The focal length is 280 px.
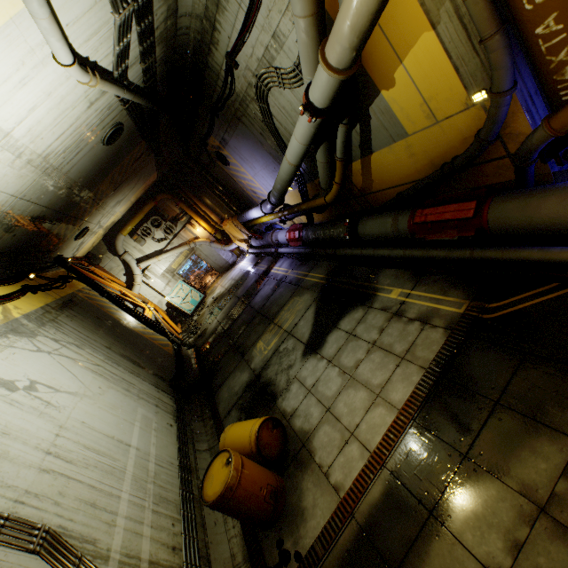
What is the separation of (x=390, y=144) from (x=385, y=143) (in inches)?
5.1

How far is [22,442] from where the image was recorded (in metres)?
4.03

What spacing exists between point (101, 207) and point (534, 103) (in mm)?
14672

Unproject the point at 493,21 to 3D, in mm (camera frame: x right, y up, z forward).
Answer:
(2524, 3167, 3430)

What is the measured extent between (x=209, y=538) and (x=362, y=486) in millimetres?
2946

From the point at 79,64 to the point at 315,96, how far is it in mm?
4079

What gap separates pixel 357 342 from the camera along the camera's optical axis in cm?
590

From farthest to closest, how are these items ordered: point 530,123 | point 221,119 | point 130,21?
point 221,119 → point 130,21 → point 530,123

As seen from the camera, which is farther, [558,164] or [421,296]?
[421,296]

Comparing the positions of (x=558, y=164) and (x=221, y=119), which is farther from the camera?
(x=221, y=119)

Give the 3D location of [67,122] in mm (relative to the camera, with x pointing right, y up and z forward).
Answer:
(-4695, 3504, 6145)

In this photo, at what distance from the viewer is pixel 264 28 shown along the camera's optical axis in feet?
19.3

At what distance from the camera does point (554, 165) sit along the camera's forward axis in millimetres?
4574

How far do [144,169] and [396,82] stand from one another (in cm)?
1267

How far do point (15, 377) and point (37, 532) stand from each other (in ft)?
9.48

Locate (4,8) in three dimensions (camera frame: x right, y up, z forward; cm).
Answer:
(-342, 338, 348)

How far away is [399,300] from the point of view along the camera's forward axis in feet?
19.0

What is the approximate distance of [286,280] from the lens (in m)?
10.9

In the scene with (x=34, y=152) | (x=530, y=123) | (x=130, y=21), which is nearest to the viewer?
(x=530, y=123)

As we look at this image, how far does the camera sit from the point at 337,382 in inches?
219

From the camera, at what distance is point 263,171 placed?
1144cm

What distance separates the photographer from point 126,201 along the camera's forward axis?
51.9 feet

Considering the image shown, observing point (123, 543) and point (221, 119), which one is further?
point (221, 119)
